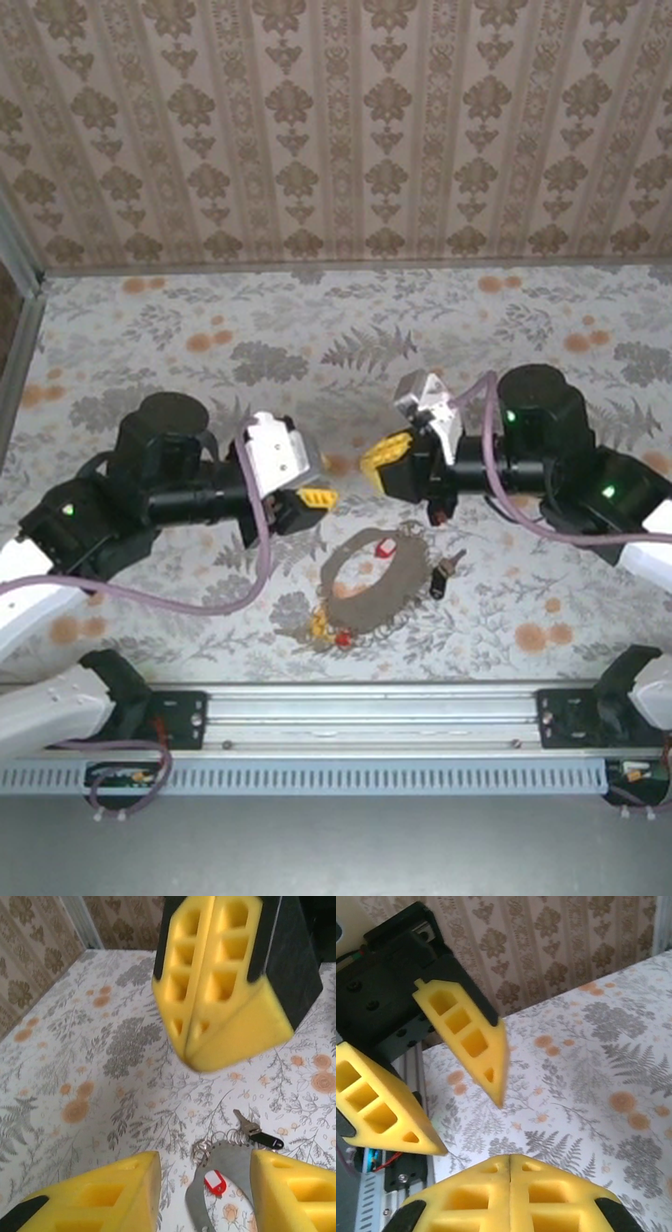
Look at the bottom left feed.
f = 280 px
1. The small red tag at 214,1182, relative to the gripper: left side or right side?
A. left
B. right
B. right
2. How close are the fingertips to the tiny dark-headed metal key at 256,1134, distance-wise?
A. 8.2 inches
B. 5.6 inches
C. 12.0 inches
C. 12.0 inches
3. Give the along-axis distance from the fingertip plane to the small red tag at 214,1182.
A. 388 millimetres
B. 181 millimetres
B. 181 millimetres
